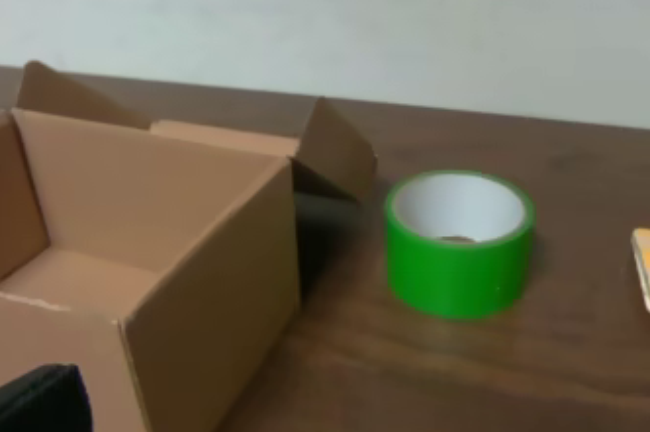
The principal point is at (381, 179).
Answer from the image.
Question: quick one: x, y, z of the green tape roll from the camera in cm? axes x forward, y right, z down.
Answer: 42.0, 5.1, 2.3

